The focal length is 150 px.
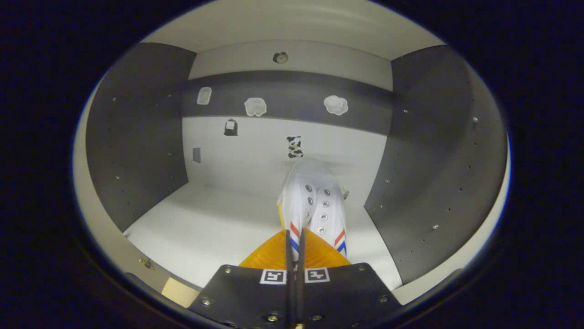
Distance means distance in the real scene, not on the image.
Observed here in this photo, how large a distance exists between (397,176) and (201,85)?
470mm

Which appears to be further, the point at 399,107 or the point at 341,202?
the point at 399,107

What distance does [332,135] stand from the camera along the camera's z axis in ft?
0.920

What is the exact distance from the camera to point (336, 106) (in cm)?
25.6

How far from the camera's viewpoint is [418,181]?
0.539ft

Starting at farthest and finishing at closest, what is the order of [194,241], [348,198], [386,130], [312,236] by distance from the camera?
[348,198] → [386,130] → [194,241] → [312,236]

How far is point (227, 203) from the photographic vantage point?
30.0 centimetres

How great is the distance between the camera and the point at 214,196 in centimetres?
31.0

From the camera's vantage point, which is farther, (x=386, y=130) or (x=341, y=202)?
(x=386, y=130)

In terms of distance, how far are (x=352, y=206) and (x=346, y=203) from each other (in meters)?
0.024

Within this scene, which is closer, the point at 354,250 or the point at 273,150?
the point at 354,250

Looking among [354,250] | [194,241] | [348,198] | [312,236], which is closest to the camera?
[312,236]

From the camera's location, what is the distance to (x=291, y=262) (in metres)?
0.079

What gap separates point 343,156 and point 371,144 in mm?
72

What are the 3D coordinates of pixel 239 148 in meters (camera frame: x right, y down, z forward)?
(-0.117, -0.048, 0.301)

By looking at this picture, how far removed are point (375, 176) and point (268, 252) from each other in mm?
311

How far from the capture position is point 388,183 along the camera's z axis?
0.834ft

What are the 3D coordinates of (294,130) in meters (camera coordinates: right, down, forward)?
(0.003, -0.086, 0.281)

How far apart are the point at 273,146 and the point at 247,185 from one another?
5.06 inches

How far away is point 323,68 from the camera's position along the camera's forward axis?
222 mm

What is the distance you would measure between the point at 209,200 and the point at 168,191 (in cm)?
11.9

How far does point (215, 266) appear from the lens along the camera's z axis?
0.492 ft

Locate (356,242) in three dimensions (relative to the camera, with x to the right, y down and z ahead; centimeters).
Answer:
(12.1, 16.2, 22.7)
